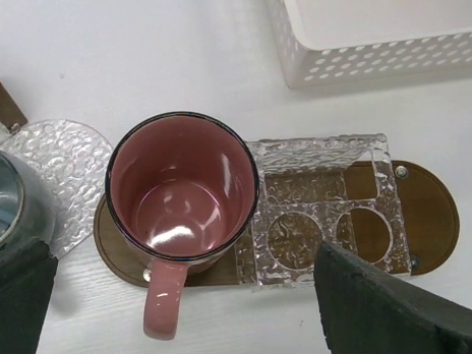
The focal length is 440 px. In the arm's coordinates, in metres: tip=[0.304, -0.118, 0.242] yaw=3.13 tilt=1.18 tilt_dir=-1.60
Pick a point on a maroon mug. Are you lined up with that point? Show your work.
Maroon mug: at (181, 174)
Where the gripper would land if it went straight down: (178, 278)
Gap right in the picture ≈ 0.001 m
Gap up in the picture ≈ 0.090 m
Picture right, in the arm's axes = (cos(yaw), sin(yaw)) = (cos(3.13), sin(3.13)) = (-1.000, 0.012)
Picture up, in the arm's axes = (-sin(yaw), cos(yaw)) = (-0.012, -1.000)
Move = gap right × picture right + gap up × picture up = 0.001 × (-1.000, 0.012) + 0.090 × (-0.012, -1.000) = (-0.002, -0.090) m
New position = tip + move = (0.304, -0.118) + (-0.002, -0.090) = (0.302, -0.208) m
Length of the move = √((-0.002)² + (-0.090)²) = 0.090 m
Lined up (within 0.02 m)? 0.090 ≥ 0.02, so no
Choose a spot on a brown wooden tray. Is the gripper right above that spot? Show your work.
Brown wooden tray: at (430, 213)
Where the gripper would land if it went straight down: (178, 278)
Gap right in the picture ≈ 0.216 m
Gap up in the picture ≈ 0.070 m
Picture right, in the arm's axes = (cos(yaw), sin(yaw)) = (cos(3.13), sin(3.13)) = (-1.000, 0.012)
Picture up, in the arm's axes = (-sin(yaw), cos(yaw)) = (-0.012, -1.000)
Move = gap right × picture right + gap up × picture up = 0.216 × (-1.000, 0.012) + 0.070 × (-0.012, -1.000) = (-0.217, -0.067) m
New position = tip + move = (0.304, -0.118) + (-0.217, -0.067) = (0.087, -0.185) m
Length of the move = √((-0.217)² + (-0.067)²) = 0.227 m
Lined up (within 0.02 m)? 0.227 ≥ 0.02, so no
